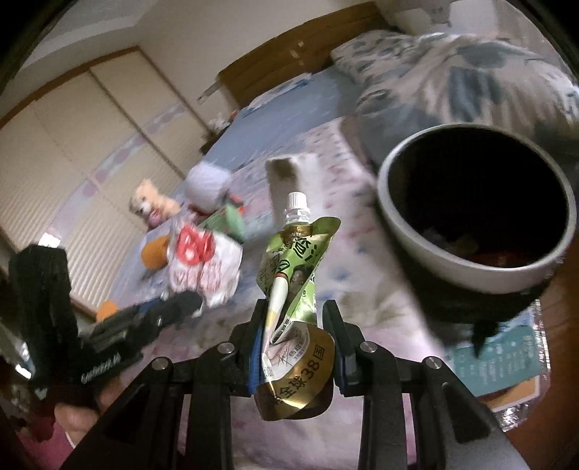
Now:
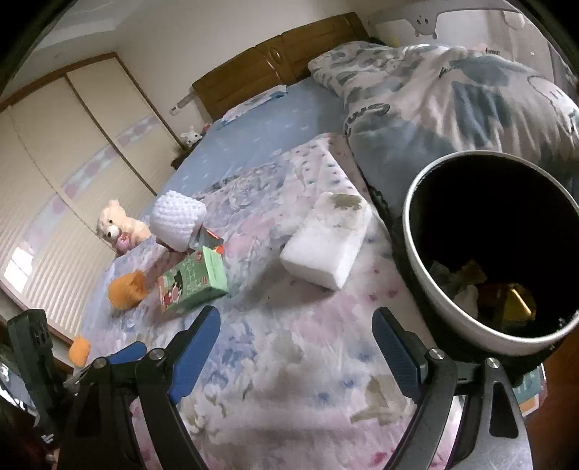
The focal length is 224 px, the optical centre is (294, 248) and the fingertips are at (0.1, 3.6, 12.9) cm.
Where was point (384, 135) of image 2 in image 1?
[384, 116]
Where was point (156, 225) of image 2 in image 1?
[190, 189]
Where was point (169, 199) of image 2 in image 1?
[202, 167]
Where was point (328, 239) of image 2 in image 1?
[325, 196]
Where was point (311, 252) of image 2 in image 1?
[311, 206]
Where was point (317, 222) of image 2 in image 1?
[319, 185]
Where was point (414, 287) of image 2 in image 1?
[387, 227]
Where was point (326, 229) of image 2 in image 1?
[325, 189]
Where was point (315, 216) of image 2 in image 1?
[318, 181]
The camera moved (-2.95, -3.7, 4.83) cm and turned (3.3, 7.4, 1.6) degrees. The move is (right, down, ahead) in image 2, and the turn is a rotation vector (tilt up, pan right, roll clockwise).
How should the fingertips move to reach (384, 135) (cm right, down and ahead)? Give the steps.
Match in image 1: (384, 116)
Lens distortion: too large to triangulate
Estimated depth ~ 26.5 cm
Right of the camera ~ 12.6 cm
Down from the camera ~ -15.7 cm
Offset = (right, down, depth) - fingertips = (12.6, -15.7, 26.5) - (0.1, 3.6, 12.9) = (12.5, -19.3, 13.6) cm
Between the fingers? no
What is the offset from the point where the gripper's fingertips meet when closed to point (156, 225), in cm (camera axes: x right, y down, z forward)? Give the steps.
Match in image 1: (190, 189)
Lens distortion: too large to triangulate
Estimated depth ~ 21.7 cm
Right of the camera ~ -15.6 cm
Down from the camera ~ -2.6 cm
Offset = (right, down, depth) - fingertips = (-15.6, -2.6, 21.7) - (0.1, 3.6, 12.9) = (-15.7, -6.2, 8.8) cm
Between the fingers? no
